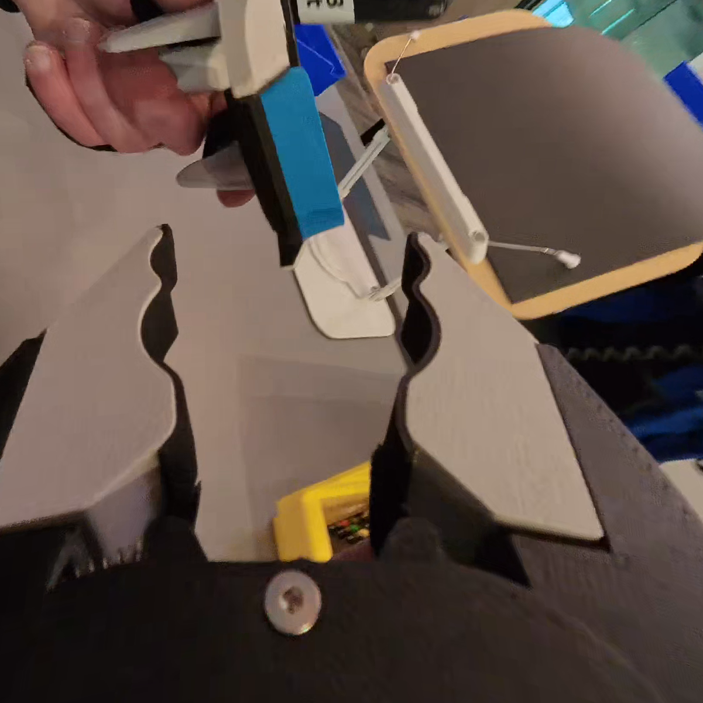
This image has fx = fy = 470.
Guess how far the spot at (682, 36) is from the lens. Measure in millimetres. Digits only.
4391

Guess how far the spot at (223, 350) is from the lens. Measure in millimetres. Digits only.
372

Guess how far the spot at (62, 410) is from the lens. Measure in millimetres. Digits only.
72

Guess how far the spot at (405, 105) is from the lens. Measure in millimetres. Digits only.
441

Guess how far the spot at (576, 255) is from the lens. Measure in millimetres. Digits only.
446

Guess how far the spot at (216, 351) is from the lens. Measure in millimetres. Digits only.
366

